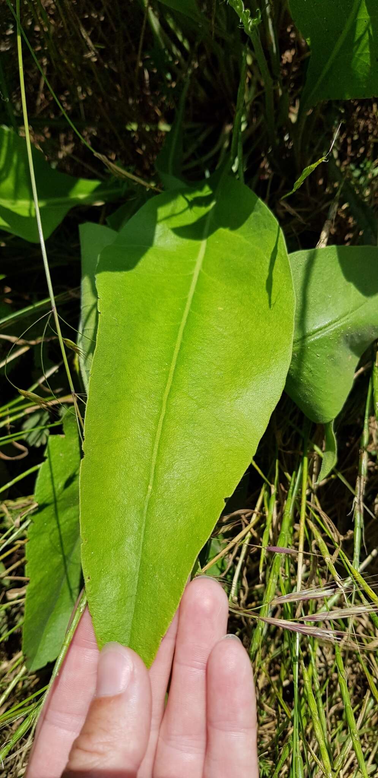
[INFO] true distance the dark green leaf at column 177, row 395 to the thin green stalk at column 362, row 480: 0.106 m.
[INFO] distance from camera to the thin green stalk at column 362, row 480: 0.283 m.
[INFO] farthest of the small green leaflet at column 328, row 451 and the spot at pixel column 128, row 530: The small green leaflet at column 328, row 451.
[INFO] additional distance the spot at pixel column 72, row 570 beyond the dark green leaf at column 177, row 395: 0.050 m.
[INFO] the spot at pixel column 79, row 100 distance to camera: 0.306 m.
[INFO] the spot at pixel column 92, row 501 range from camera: 0.213 m.
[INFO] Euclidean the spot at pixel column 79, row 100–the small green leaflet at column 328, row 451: 0.201 m.
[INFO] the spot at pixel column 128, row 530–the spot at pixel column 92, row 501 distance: 0.015 m.
